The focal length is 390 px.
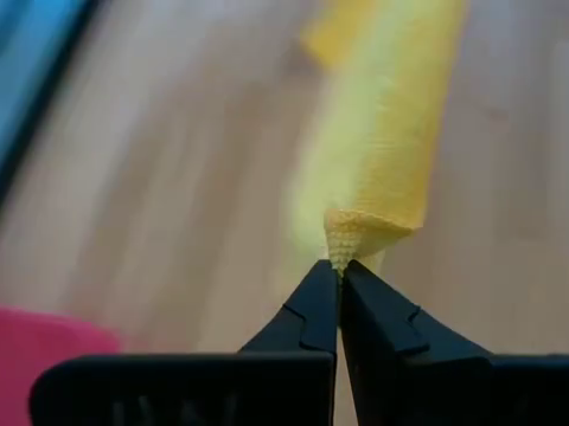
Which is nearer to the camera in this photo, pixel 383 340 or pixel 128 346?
pixel 383 340

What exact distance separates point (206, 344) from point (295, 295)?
280mm

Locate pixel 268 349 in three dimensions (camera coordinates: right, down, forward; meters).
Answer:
(-0.002, 0.022, 0.060)

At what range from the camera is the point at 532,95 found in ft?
1.218

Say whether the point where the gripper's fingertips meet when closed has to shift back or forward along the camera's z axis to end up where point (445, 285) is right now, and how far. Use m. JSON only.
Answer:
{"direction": "forward", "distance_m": 0.215}

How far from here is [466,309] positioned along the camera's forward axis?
0.315 m

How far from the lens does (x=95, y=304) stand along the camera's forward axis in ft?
1.186

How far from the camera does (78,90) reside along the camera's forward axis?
450 mm

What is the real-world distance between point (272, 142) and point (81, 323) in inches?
9.72

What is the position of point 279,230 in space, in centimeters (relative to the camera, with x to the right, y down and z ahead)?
(-0.4, 1.6, 36.2)

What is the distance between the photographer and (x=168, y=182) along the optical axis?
1.294 feet

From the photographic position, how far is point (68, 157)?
0.421 m

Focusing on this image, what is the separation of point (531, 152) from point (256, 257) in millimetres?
279

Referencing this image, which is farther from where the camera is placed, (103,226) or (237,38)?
(237,38)

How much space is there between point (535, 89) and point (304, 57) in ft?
0.792

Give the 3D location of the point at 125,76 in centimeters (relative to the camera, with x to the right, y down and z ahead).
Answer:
(-18.2, -15.7, 44.8)

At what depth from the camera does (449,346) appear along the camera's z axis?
2.37 inches

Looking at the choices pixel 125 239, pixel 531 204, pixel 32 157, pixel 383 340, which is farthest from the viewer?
pixel 32 157

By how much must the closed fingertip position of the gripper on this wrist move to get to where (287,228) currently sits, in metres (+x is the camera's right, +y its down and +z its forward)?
(-0.012, -0.005, 0.253)

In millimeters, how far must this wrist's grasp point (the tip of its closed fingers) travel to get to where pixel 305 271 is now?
239

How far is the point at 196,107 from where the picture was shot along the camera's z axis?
0.421 meters

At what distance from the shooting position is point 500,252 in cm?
32.6

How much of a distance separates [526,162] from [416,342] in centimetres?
36.1

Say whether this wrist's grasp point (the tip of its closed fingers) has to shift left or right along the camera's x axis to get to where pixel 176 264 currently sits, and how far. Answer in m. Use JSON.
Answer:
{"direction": "left", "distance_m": 0.117}

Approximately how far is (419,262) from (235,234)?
17.0 cm

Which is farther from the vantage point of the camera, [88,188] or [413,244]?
[88,188]

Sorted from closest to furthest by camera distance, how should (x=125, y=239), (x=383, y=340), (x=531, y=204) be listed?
(x=383, y=340) < (x=531, y=204) < (x=125, y=239)
